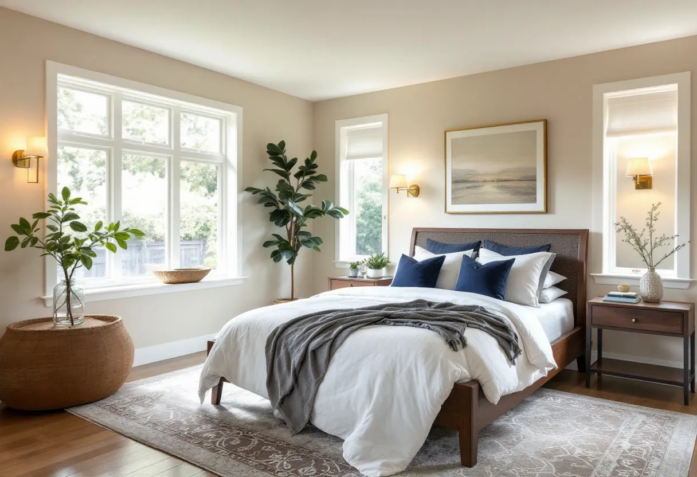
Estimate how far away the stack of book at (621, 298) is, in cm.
411.9
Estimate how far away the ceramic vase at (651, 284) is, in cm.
408.6
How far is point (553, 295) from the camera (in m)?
4.418
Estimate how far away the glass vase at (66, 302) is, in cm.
381.2
